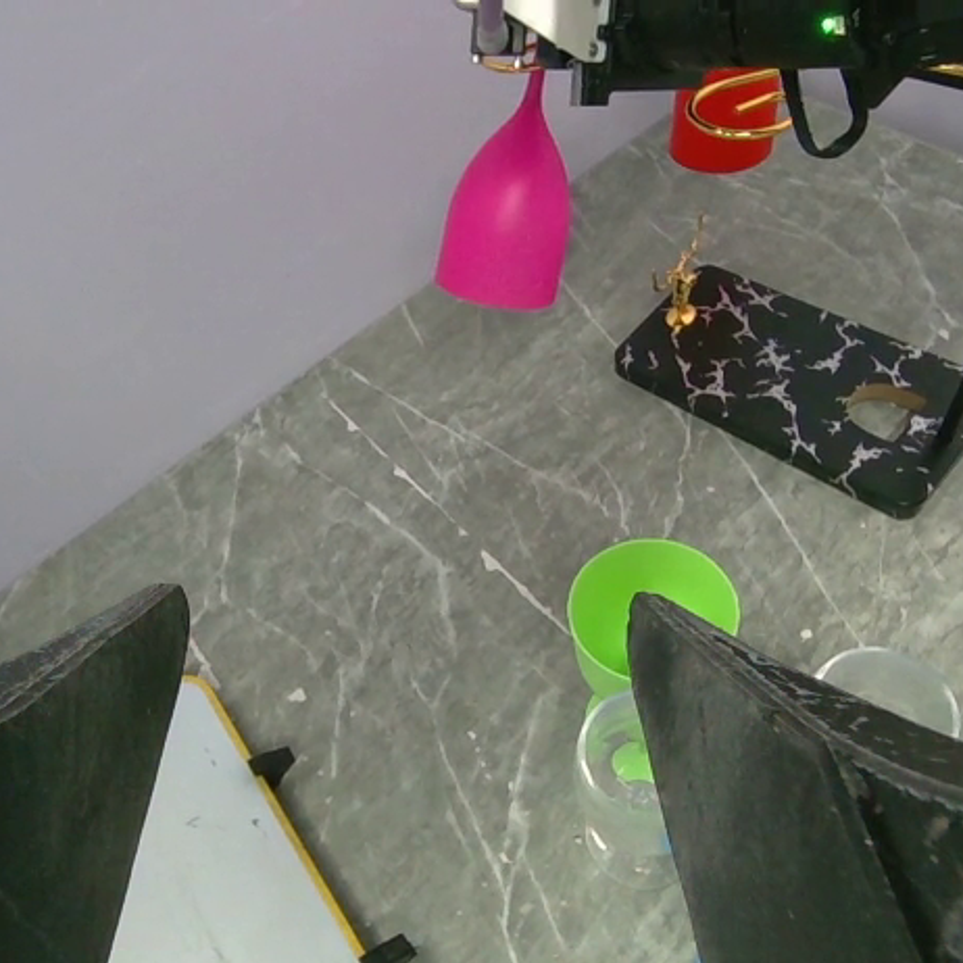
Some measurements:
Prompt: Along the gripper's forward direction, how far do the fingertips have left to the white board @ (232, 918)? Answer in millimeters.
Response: 40 mm

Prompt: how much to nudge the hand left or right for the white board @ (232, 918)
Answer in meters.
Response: 0.108 m to the left

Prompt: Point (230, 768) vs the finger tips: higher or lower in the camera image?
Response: lower

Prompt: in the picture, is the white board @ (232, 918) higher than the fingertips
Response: no

